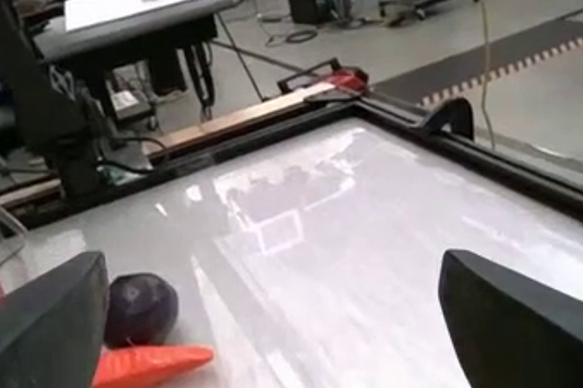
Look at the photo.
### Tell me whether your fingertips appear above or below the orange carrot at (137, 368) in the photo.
In the photo, the fingertips are above the orange carrot at (137, 368).

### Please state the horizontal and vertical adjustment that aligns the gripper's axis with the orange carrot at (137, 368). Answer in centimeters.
In the gripper frame, pointing the fingers straight at the orange carrot at (137, 368) calls for a shift of 6.7 centimeters left and 19.3 centimeters down.

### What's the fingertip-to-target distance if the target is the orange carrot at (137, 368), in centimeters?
The distance separating the orange carrot at (137, 368) from the fingertips is 29.6 centimeters.

